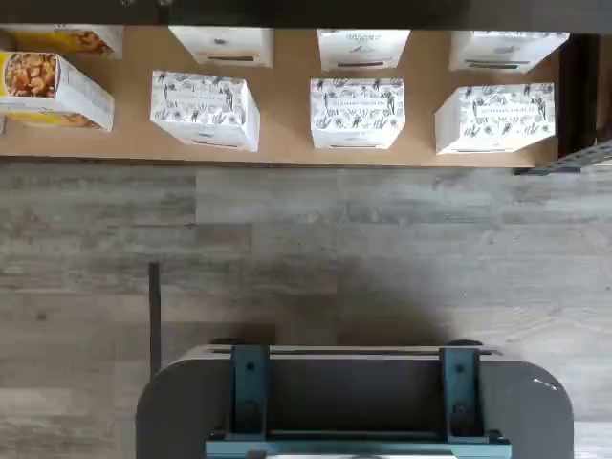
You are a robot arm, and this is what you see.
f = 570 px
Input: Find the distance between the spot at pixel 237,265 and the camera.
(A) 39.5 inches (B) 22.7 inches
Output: A
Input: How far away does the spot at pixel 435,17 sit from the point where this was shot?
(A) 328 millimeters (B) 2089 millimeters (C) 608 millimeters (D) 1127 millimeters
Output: A
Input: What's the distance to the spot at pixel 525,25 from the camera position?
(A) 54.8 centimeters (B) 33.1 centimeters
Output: B
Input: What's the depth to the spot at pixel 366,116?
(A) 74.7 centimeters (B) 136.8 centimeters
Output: A
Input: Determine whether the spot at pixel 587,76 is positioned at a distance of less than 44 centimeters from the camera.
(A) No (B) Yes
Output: A
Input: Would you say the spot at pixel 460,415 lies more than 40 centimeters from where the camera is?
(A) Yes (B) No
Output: A
